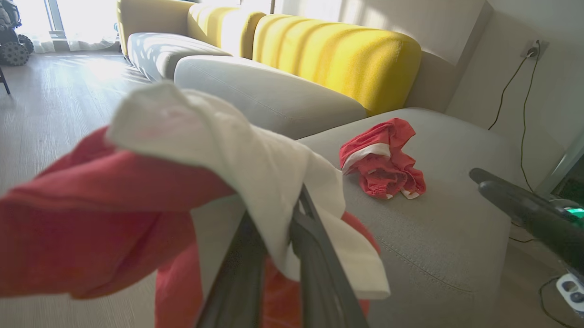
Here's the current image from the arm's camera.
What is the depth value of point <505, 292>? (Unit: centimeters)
~70.4 centimeters
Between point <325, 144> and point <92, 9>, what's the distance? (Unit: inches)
~135.0 inches
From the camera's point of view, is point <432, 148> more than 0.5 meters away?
Yes
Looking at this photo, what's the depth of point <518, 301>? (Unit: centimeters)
~67.9 centimeters
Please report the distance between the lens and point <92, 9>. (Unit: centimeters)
~242.2 centimeters
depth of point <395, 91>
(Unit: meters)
~1.075 meters
